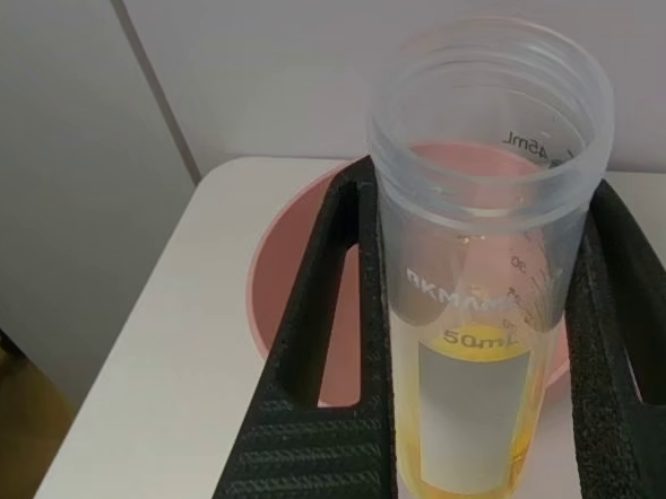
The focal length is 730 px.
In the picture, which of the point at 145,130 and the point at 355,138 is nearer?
the point at 355,138

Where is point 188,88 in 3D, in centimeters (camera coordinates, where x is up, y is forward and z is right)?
(9.8, 44.8, -8.6)

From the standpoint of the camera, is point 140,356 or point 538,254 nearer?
point 538,254

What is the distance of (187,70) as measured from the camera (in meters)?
0.438

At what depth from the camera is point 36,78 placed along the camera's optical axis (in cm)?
48.7

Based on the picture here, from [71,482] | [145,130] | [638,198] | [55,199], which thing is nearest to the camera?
[71,482]

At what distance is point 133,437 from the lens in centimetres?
37.6

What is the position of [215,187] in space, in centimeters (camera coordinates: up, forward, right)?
(4.0, 47.7, -7.4)

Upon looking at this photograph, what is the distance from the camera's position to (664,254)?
37.3cm

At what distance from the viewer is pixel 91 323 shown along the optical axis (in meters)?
0.817

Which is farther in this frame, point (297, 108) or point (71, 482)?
point (297, 108)

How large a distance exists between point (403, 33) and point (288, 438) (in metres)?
0.331

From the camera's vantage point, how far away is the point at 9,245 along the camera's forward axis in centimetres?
72.5

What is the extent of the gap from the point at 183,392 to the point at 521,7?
25.9 cm

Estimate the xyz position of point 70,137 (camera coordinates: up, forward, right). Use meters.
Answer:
(0.080, 0.531, -0.183)

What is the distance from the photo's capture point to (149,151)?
51.3 cm

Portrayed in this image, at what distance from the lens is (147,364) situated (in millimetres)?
402

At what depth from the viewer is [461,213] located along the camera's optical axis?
0.097 metres

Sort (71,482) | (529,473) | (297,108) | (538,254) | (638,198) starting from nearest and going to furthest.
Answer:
1. (538,254)
2. (529,473)
3. (71,482)
4. (638,198)
5. (297,108)

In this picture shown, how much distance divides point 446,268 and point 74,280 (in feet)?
2.266

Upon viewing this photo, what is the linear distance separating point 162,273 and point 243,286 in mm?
53

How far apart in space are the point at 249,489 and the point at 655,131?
380 mm

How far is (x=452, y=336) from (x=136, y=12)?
35.4cm
